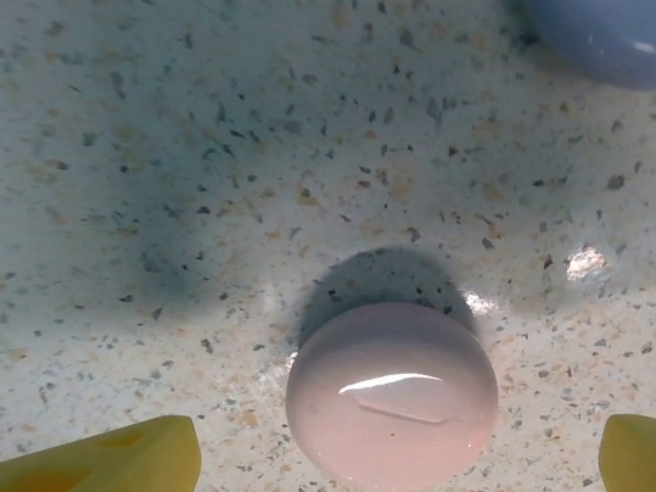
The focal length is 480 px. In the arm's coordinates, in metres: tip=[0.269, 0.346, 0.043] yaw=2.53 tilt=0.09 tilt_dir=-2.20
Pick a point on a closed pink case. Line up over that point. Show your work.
Closed pink case: pixel (392, 395)
Spot straight below the gripper: (397, 403)
Offset right in the image ≈ 0.000 m
Offset up in the image ≈ 0.002 m
Image right, in the arm's axes = (cos(yaw), sin(yaw)) = (cos(2.53), sin(2.53)) = (-0.819, 0.574)
Image up, in the arm's axes = (-sin(yaw), cos(yaw)) = (-0.574, -0.819)
Move = offset right · image right + offset up · image up = 0.000 · (-0.819, 0.574) + 0.002 · (-0.574, -0.819) = (-0.001, -0.002) m
Goal = tip + move = (0.269, 0.346) + (-0.001, -0.002) = (0.268, 0.344) m
Length of the move = √((-0.001)² + (-0.002)²) = 0.002 m
Lined up already (within 0.02 m)? 0.002 < 0.02, so yes
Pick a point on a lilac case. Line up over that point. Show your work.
Lilac case: pixel (645, 15)
Spot straight below the gripper: (397, 403)
Offset right in the image ≈ 0.040 m
Offset up in the image ≈ 0.075 m
Image right, in the arm's axes = (cos(yaw), sin(yaw)) = (cos(2.53), sin(2.53)) = (-0.819, 0.574)
Image up, in the arm's axes = (-sin(yaw), cos(yaw)) = (-0.574, -0.819)
Move = offset right · image right + offset up · image up = 0.040 · (-0.819, 0.574) + 0.075 · (-0.574, -0.819) = (-0.076, -0.038) m
Goal = tip + move = (0.269, 0.346) + (-0.076, -0.038) = (0.193, 0.308) m
Length of the move = √((-0.076)² + (-0.038)²) = 0.085 m
Lined up already (within 0.02 m)? 0.085 ≥ 0.02, so no
